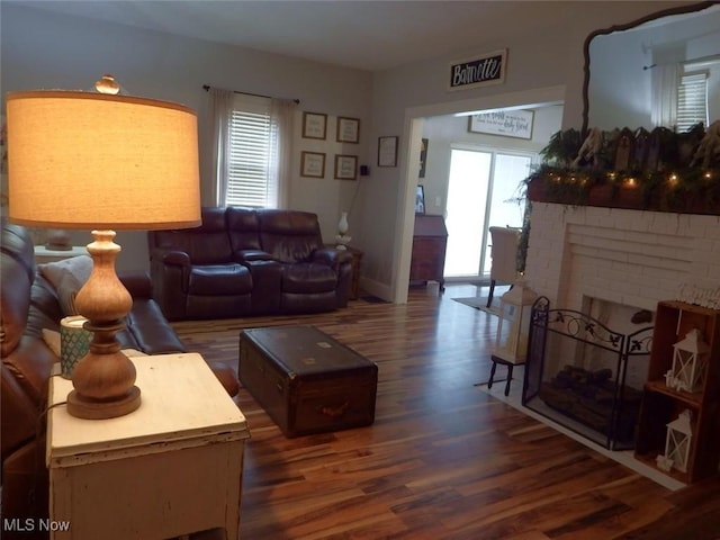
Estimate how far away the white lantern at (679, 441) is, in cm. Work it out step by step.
Endpoints: (685, 409), (678, 472)
True size ≈ 30.2 cm
Apparent size = √((685 - 678)² + (472 - 409)²) = 63 px
Focal length ≈ 540 px
Depth = focal length × true size / apparent size = 540 × 30.2 / 63 = 258.9 cm
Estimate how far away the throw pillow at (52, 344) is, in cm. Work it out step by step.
Endpoints: (57, 331), (57, 357)
True size ≈ 9.0 cm
Apparent size = 357 - 331 = 26 px
Depth = focal length × true size / apparent size = 540 × 9.0 / 26 = 186.9 cm
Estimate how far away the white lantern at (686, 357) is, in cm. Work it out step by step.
Endpoints: (696, 329), (679, 391)
True size ≈ 30.5 cm
Apparent size = √((696 - 679)² + (391 - 329)²) = 64 px
Depth = focal length × true size / apparent size = 540 × 30.5 / 64 = 257.3 cm
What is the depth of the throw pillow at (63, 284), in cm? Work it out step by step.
Endpoints: (65, 258), (65, 316)
True size ≈ 28.7 cm
Apparent size = 316 - 258 = 58 px
Depth = focal length × true size / apparent size = 540 × 28.7 / 58 = 267.2 cm
